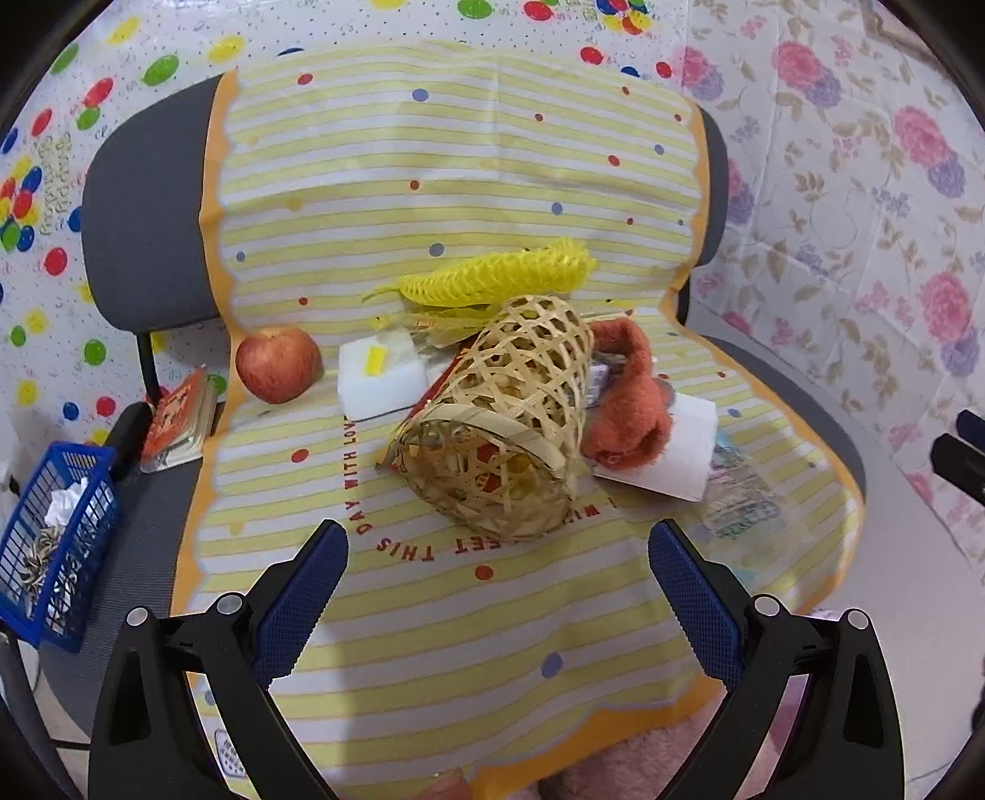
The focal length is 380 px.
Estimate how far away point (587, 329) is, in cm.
23.0
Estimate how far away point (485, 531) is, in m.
0.21
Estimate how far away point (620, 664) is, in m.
0.16
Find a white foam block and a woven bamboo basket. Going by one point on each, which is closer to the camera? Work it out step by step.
White foam block: at (379, 379), depth ≈ 27.1 cm
Woven bamboo basket: at (505, 419), depth ≈ 14.5 cm
Comparison: 14.5 < 27.1
Closer: woven bamboo basket
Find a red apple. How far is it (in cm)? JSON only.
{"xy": [277, 373], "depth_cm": 28.6}
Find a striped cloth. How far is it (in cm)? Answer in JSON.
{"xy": [431, 647], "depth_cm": 15.9}
